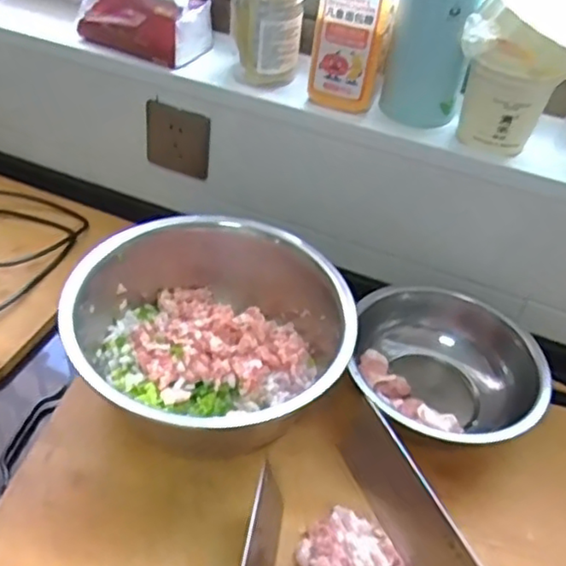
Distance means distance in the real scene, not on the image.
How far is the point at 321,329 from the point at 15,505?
1.096 feet

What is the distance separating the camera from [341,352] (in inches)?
23.24

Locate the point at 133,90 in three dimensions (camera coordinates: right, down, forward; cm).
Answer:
(-18.4, -23.7, 78.0)

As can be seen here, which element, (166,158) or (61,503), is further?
(166,158)

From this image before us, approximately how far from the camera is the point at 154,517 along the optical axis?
0.572 m

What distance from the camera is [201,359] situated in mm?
630

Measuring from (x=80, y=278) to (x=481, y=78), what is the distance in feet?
1.420

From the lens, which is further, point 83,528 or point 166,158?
point 166,158

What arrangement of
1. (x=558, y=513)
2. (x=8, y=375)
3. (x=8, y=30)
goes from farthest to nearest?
(x=8, y=30)
(x=8, y=375)
(x=558, y=513)

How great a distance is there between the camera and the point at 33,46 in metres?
0.813

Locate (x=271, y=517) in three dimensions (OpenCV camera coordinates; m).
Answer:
(-0.011, 0.208, 0.572)

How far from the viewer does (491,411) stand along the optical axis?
26.51 inches

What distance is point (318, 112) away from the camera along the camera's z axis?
2.310 ft

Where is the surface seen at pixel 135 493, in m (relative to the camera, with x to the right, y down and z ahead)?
(-0.135, 0.193, 0.585)

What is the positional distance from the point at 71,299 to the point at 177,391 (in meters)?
0.136

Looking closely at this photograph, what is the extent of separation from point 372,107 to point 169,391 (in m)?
0.377

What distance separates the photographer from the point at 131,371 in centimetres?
63.9

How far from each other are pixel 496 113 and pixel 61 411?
1.711 ft

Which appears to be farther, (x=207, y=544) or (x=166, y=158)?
(x=166, y=158)

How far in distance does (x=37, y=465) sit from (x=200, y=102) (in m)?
0.430

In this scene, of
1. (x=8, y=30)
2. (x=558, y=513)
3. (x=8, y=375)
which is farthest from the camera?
(x=8, y=30)

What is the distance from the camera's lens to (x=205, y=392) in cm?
62.9

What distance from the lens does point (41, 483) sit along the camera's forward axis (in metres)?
0.576
